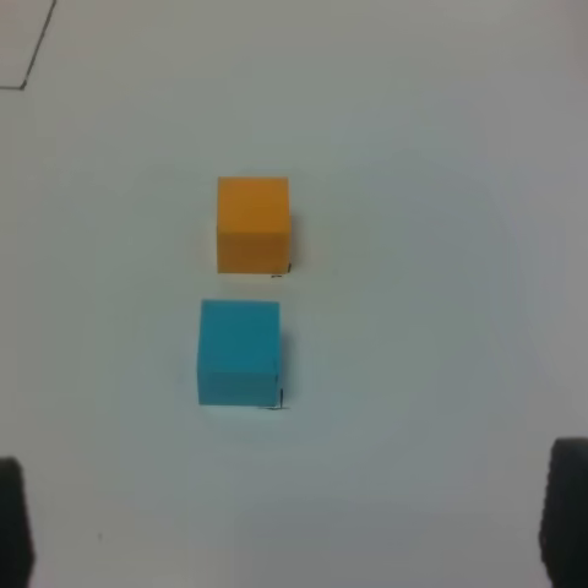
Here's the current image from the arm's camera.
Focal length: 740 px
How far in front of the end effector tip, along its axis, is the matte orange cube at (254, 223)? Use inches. 11.6 in.
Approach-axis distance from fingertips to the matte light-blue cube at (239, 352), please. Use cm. 22.8 cm.
